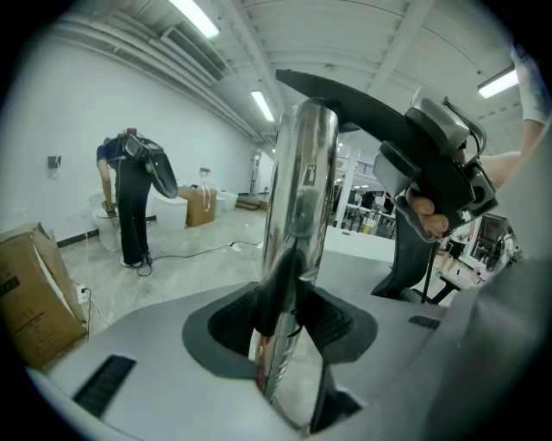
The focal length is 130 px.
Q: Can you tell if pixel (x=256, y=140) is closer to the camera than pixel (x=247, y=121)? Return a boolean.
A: False
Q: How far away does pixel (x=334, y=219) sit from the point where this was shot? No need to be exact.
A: 4.0 metres.
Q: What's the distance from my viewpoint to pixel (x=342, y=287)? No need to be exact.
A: 0.8 metres.
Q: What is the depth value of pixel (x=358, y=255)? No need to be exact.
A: 0.8 metres.
